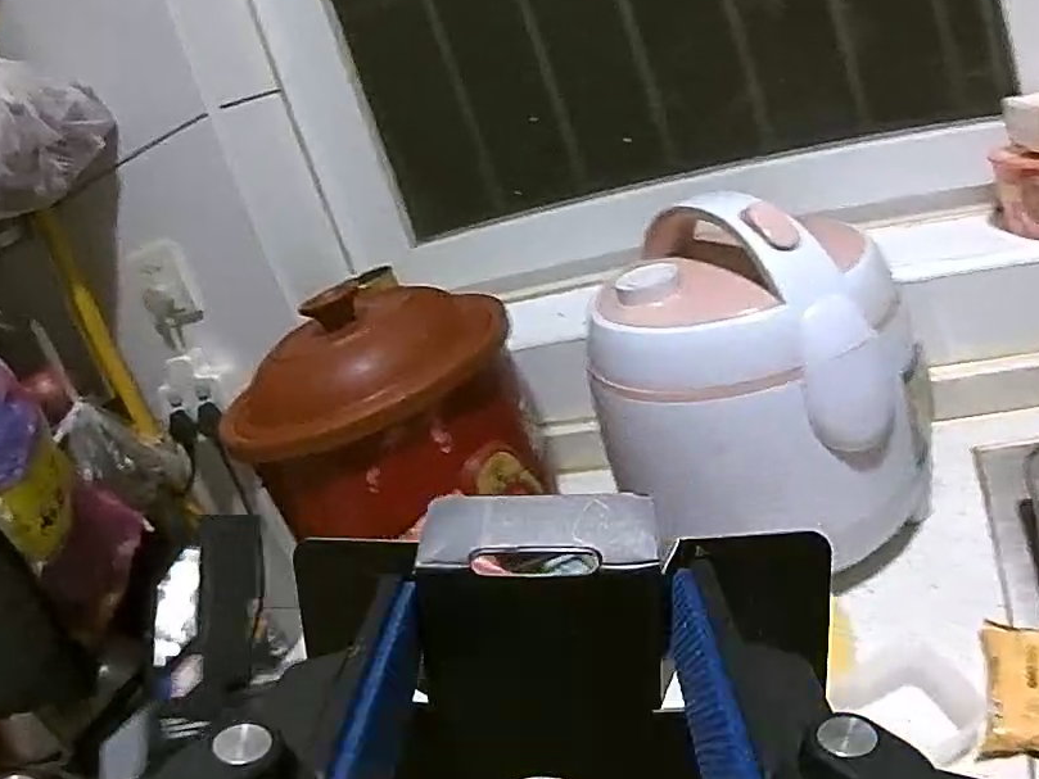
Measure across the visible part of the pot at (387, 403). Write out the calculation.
Actual span ≈ 20.5 cm
Opposite edges: (227, 448), (512, 373)
Span in pixels = √((512 − 227)² + (448 − 373)²) = 295 px
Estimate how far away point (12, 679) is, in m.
0.546
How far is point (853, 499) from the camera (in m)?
0.410
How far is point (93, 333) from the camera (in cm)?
77.1
